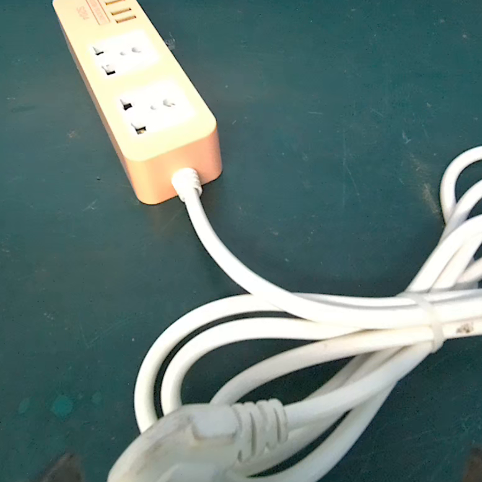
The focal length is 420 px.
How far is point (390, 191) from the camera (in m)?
0.237
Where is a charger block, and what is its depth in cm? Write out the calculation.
Pixel: (158, 118)
Edges: (95, 105), (180, 66)
Span in pixels = √((180 - 95)² + (105 - 66)²) = 94 px
True span ≈ 5.2 cm
Distance from the camera = focal length × true span / span in pixels = 420 × 5.2 / 94 = 23.2 cm
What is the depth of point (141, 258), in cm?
20.6
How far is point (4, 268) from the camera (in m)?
0.201
